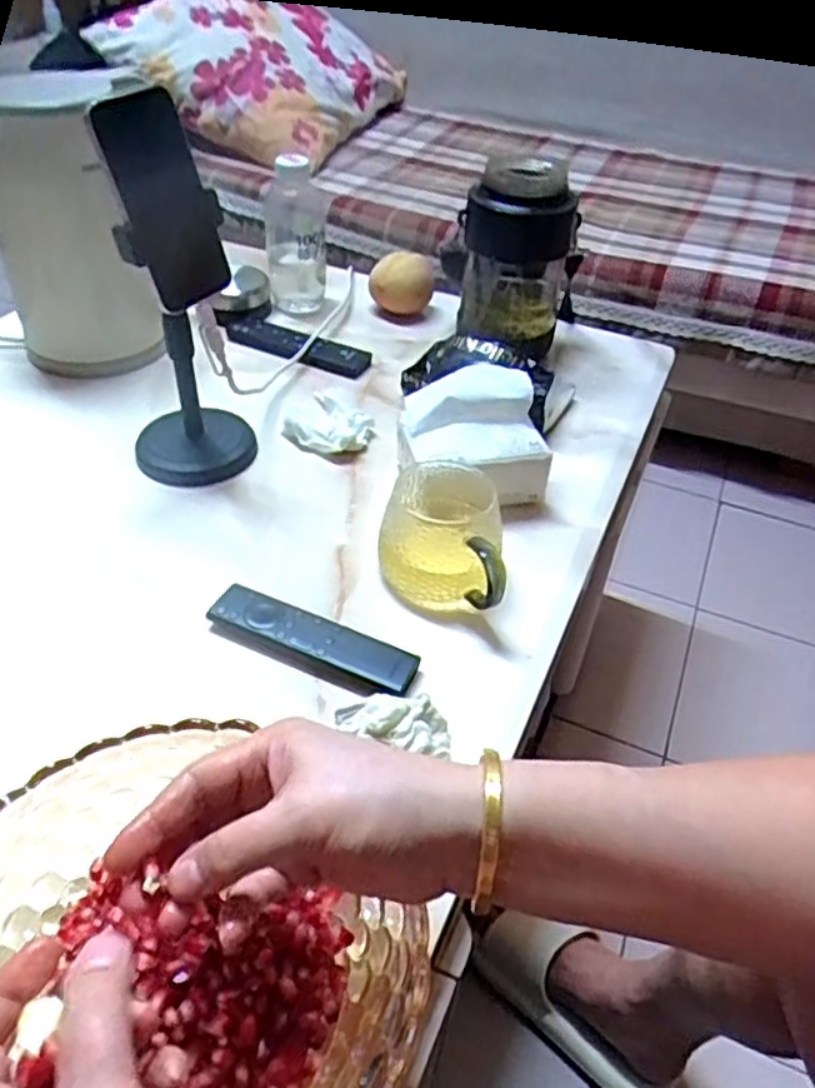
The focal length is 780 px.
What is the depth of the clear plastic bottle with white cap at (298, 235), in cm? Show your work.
Endpoints: (294, 153), (293, 316)
Physical size ≈ 19.2 cm
Size in the image = √((294 - 293)² + (316 - 153)²) = 163 px
Depth = focal length · physical size / size in the image = 780 · 19.2 / 163 = 91.9 cm
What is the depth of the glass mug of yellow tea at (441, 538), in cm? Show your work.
Endpoints: (441, 461), (442, 614)
Physical size ≈ 12.0 cm
Size in the image = √((442 - 441)² + (614 - 461)²) = 153 px
Depth = focal length · physical size / size in the image = 780 · 12.0 / 153 = 61.2 cm
